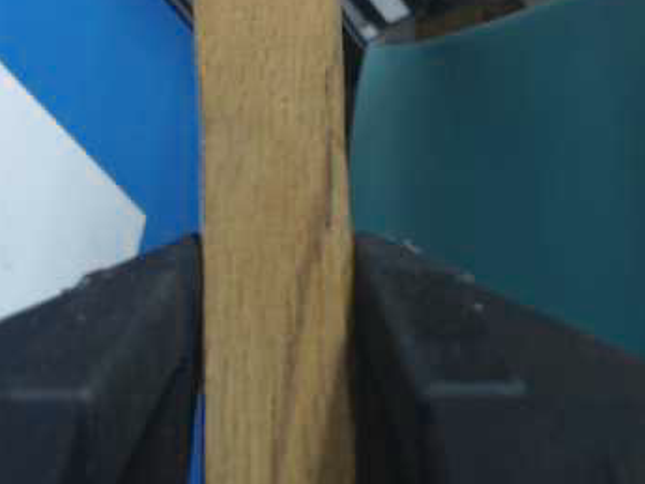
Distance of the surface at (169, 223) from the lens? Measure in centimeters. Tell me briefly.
Approximately 57 cm.
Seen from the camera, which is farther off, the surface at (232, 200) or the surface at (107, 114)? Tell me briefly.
The surface at (107, 114), it's more distant.
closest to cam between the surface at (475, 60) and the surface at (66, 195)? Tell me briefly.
The closer one is the surface at (66, 195).
